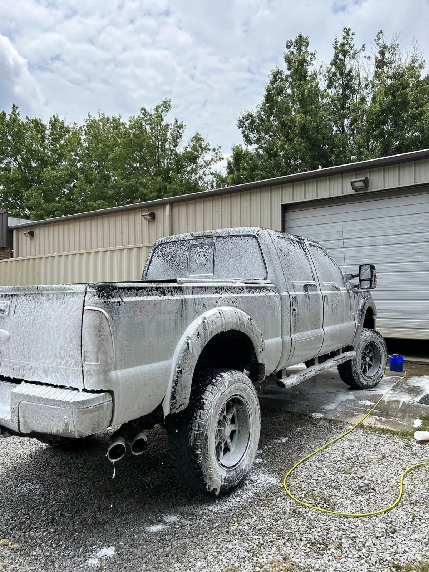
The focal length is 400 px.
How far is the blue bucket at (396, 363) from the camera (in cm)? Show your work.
Edge pixels: (396, 354), (396, 371)
Real span ≈ 30.4 cm
Apparent span = 371 - 354 = 17 px
Distance = focal length × real span / apparent span = 400 × 30.4 / 17 = 715.3 cm
